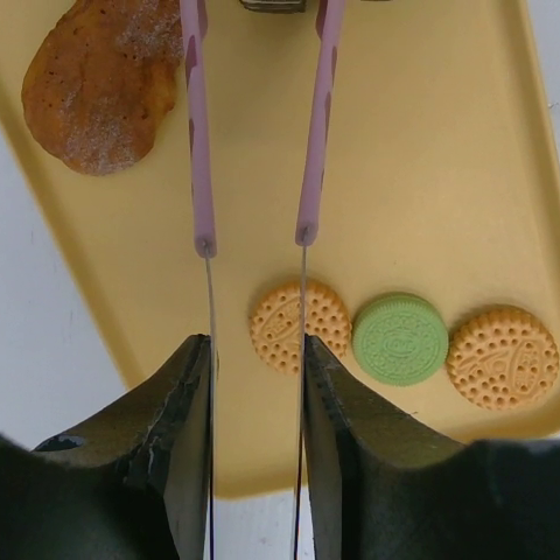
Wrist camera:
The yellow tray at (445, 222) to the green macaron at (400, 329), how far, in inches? The direct distance between the yellow tray at (445, 222) and the green macaron at (400, 329) works out to 2.1 in.
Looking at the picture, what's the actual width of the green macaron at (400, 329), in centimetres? A grasp on the green macaron at (400, 329) requires a jaw opening of about 4.4 cm.
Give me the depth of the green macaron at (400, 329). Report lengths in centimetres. The range from the camera to the green macaron at (400, 329) is 23.8 cm.
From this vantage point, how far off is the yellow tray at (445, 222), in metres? Seen from the camera, the yellow tray at (445, 222) lies at a depth of 0.226 m.
